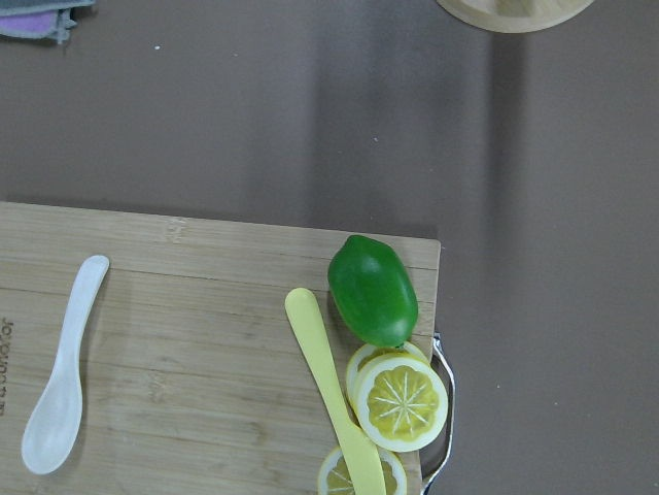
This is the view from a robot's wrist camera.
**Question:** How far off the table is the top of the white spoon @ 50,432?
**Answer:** Measured up from the table, the highest point of the white spoon @ 50,432 is at 3.0 centimetres.

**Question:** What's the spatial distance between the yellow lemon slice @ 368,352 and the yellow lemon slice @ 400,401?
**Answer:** Taking depth into account, the yellow lemon slice @ 368,352 and the yellow lemon slice @ 400,401 are 3.7 centimetres apart.

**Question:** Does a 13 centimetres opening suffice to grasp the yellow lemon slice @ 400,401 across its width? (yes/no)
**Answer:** yes

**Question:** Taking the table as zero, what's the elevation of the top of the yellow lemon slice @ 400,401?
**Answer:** The top of the yellow lemon slice @ 400,401 is 3.1 centimetres above the table.

